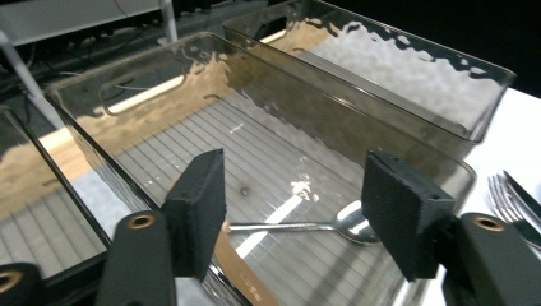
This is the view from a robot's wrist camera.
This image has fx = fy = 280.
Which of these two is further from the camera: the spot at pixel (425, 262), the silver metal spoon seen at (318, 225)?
silver metal spoon seen at (318, 225)
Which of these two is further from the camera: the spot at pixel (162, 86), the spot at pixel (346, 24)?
spot at pixel (346, 24)
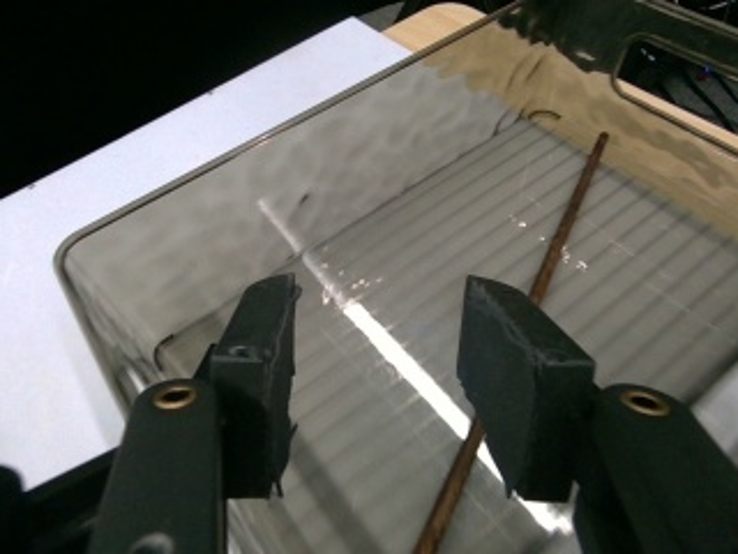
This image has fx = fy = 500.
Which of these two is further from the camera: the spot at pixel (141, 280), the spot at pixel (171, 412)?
spot at pixel (141, 280)
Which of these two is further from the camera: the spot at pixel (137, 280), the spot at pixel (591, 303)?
spot at pixel (591, 303)
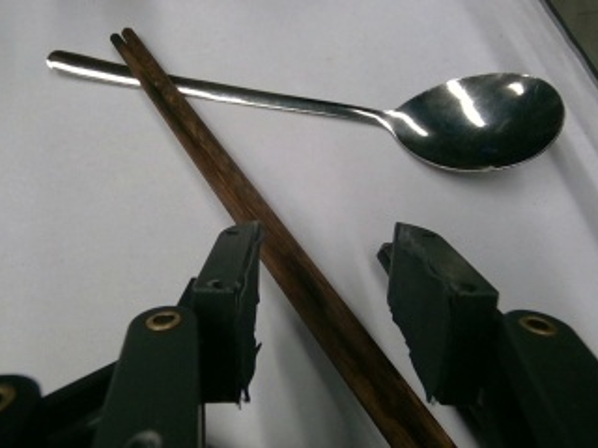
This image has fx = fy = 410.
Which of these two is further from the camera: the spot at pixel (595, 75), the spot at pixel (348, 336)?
spot at pixel (595, 75)
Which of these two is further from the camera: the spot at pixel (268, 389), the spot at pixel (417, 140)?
spot at pixel (417, 140)
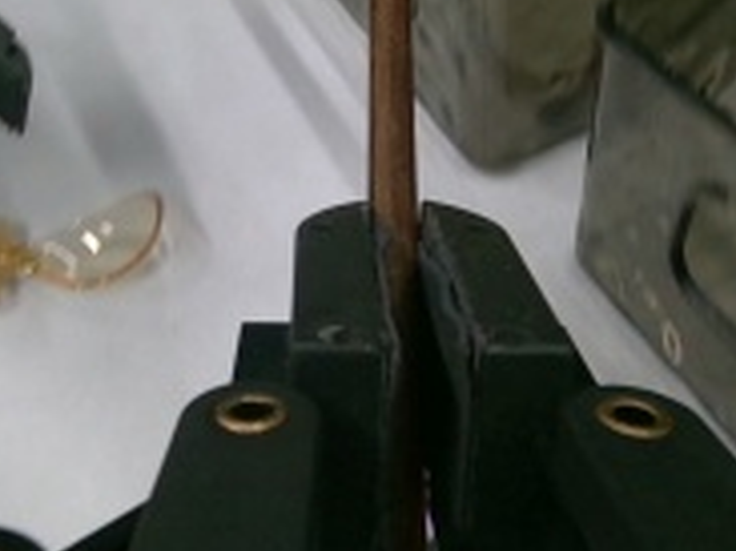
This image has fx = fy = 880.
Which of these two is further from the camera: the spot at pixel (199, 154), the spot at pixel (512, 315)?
spot at pixel (199, 154)
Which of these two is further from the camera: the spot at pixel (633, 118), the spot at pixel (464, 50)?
spot at pixel (464, 50)
